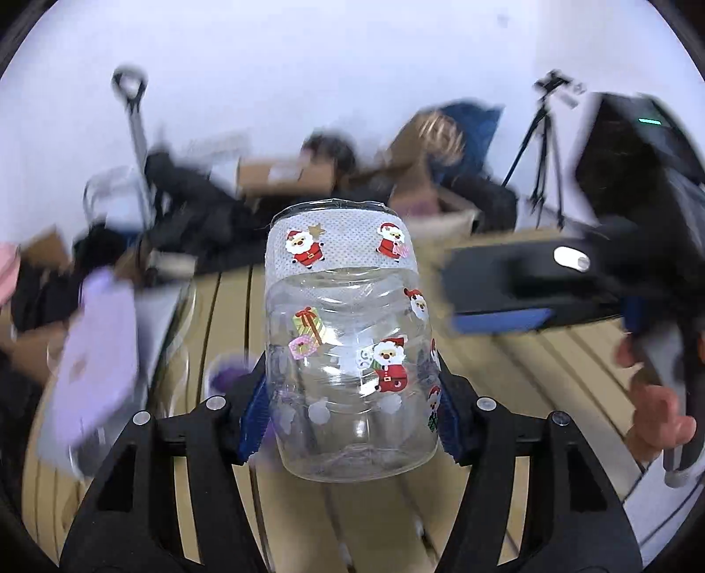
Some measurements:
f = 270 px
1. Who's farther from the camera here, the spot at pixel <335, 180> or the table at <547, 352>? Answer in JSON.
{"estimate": "spot at pixel <335, 180>"}
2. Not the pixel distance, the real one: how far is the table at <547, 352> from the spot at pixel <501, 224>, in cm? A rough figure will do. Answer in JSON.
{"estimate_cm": 36}
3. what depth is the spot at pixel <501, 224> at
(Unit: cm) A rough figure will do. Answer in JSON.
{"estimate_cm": 54}
